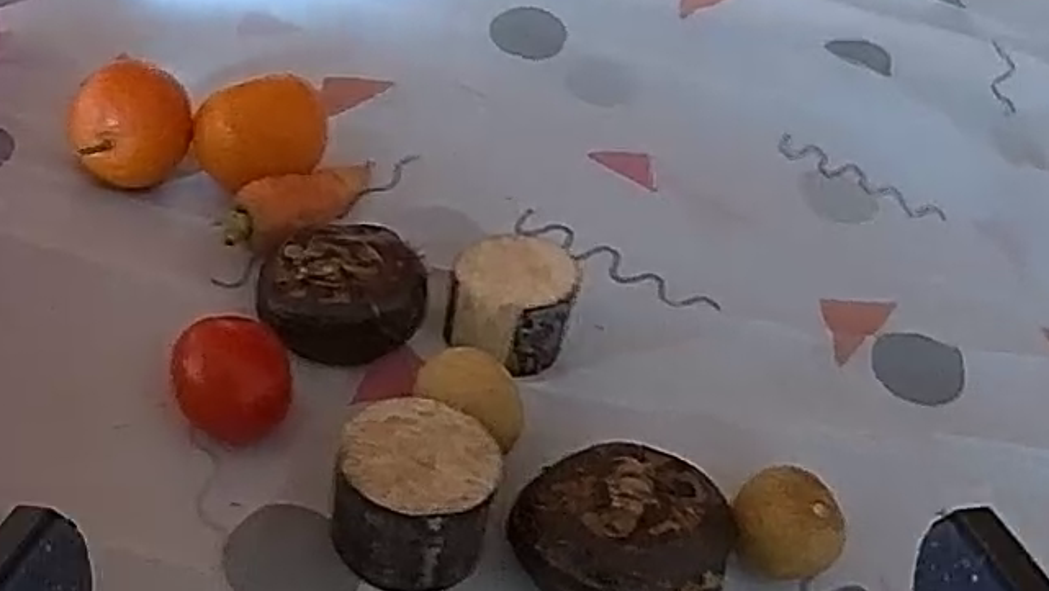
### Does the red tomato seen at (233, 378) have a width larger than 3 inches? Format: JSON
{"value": false}

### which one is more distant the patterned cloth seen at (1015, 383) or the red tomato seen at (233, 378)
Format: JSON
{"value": "patterned cloth"}

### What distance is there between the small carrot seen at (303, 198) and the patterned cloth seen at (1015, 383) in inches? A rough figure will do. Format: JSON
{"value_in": 9}

